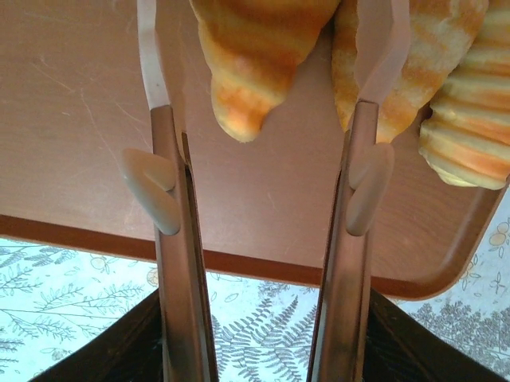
If the croissant located at (445, 25) were knocked straight sideways toward the closer of the photo's left and right edges, which edge would it head for, right or left?
right

For a viewer looking at a mirror reflection of this photo, which item sits on the right-hand side, the croissant located at (445, 25) or the pastry located at (256, 41)?
the pastry

